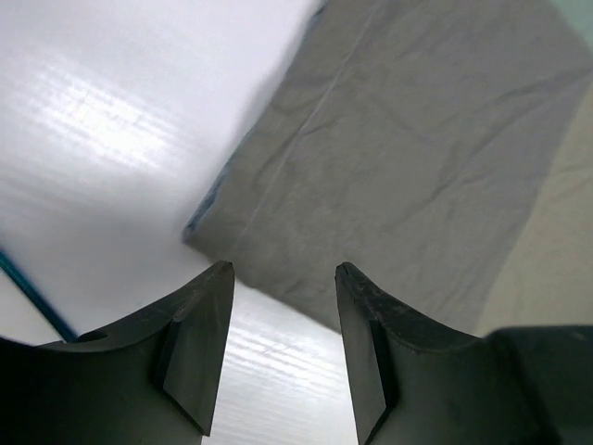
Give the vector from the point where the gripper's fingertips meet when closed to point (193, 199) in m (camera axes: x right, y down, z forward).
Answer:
(-0.045, -0.030, 0.023)

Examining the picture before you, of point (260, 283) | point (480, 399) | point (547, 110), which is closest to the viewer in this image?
point (480, 399)

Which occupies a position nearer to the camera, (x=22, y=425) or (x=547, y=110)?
(x=22, y=425)

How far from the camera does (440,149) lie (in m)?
0.230

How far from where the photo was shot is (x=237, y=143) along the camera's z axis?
18.0cm

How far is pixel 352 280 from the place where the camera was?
11.8 cm

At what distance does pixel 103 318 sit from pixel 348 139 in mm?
152

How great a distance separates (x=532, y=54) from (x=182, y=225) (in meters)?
0.272

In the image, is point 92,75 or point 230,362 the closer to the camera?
point 92,75

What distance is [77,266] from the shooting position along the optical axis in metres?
0.155

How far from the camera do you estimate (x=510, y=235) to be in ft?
0.883

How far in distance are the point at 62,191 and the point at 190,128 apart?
2.38 inches

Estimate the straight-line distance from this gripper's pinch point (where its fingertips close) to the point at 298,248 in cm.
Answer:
4.7

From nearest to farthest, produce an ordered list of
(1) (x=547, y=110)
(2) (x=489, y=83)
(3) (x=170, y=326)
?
(3) (x=170, y=326) → (2) (x=489, y=83) → (1) (x=547, y=110)

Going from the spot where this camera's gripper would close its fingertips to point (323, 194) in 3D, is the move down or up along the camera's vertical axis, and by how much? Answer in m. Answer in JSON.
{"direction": "up", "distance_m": 0.035}

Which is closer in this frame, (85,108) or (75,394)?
(75,394)

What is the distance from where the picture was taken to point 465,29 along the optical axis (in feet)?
0.756

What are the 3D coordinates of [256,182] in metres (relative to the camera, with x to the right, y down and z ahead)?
(-0.022, -0.023, 0.183)

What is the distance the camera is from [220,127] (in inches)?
6.90

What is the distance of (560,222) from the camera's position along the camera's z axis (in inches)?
11.64

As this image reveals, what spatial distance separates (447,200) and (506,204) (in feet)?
0.199

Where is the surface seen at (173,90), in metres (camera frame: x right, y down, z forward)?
(-0.057, -0.063, 0.165)

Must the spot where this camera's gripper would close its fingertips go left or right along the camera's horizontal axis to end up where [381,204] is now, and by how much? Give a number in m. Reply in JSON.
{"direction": "right", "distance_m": 0.055}

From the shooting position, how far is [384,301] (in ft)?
0.321

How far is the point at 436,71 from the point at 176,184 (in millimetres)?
170

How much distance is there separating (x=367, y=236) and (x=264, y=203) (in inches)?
2.63

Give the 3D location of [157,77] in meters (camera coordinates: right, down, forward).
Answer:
(-0.063, -0.067, 0.161)
